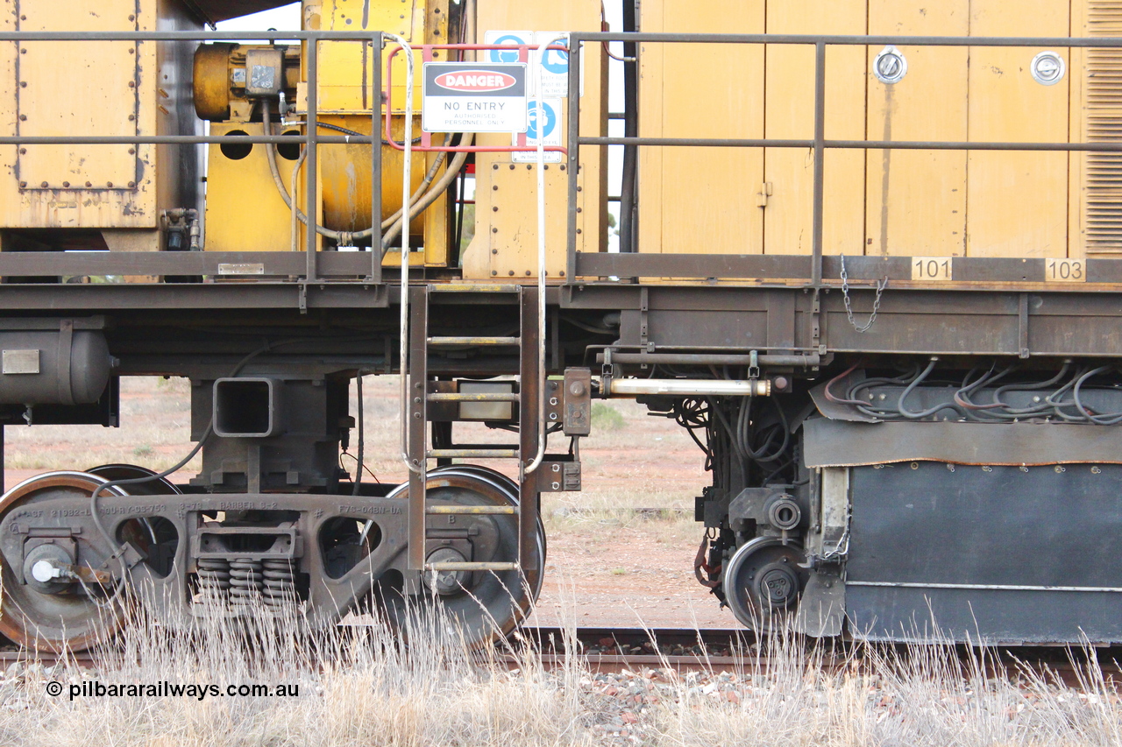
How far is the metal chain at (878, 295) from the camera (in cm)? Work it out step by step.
Edge pixels: (842, 254), (865, 331)
Actual span ≈ 40.3 cm
Span in pixels = √((865 − 842)² + (331 − 254)²) = 80 px
Focal length ≈ 1810 px
Depth = focal length × actual span / span in pixels = 1810 × 40.3 / 80 = 911.8 cm
